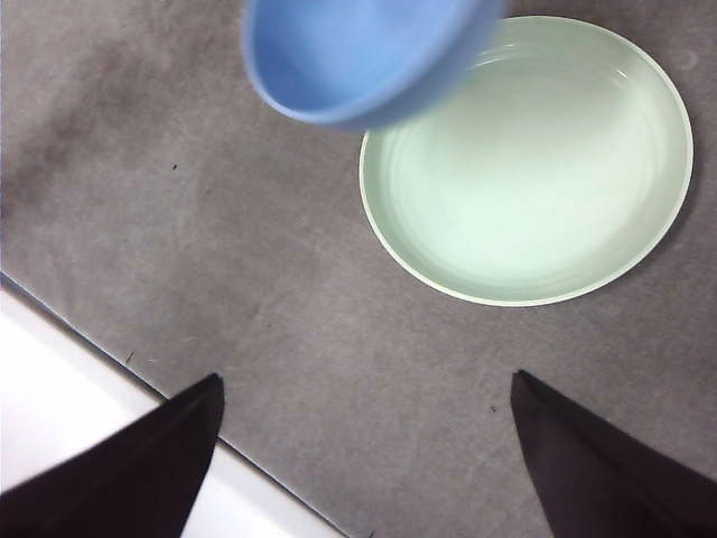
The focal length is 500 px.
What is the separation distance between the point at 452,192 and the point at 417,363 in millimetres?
120

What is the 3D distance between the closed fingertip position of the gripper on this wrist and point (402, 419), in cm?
20.4

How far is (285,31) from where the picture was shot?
0.309 metres

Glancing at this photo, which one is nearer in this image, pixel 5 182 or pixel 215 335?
pixel 215 335

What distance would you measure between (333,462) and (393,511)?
0.047 m

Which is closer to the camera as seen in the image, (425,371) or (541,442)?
(541,442)

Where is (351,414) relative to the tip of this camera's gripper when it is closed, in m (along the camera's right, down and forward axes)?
(-0.011, 0.065, 0.201)

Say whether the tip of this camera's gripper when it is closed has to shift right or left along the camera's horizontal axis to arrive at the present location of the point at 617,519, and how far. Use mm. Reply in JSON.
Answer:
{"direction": "right", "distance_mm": 38}

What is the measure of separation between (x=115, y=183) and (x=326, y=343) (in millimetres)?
242

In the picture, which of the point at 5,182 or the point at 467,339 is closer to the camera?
the point at 467,339

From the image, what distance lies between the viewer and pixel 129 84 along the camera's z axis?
0.463m

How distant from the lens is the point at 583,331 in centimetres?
30.2

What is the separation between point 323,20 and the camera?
0.316m

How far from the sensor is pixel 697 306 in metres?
0.290

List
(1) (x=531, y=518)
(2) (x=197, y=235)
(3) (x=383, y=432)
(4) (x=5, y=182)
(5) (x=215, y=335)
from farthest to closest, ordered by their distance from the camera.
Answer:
(4) (x=5, y=182) → (2) (x=197, y=235) → (5) (x=215, y=335) → (3) (x=383, y=432) → (1) (x=531, y=518)

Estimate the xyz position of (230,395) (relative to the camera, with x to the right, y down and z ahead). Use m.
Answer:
(-0.095, 0.088, 0.350)

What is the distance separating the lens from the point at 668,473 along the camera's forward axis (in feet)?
0.253

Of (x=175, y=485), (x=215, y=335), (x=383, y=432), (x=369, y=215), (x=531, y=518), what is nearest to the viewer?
(x=175, y=485)

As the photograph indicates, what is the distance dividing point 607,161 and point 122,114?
401mm

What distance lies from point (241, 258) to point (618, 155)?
0.884 feet

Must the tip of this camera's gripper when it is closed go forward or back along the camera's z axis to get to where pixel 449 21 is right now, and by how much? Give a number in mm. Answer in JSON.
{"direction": "forward", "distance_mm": 101}

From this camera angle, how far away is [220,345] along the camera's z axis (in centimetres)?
36.3

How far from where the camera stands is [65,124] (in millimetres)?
470

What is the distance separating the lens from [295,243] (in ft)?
1.218

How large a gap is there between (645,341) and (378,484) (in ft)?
0.585

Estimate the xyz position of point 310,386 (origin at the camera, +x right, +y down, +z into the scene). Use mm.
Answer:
(-38, 79, 337)

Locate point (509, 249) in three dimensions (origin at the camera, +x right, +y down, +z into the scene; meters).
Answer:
(0.091, -0.012, 0.325)
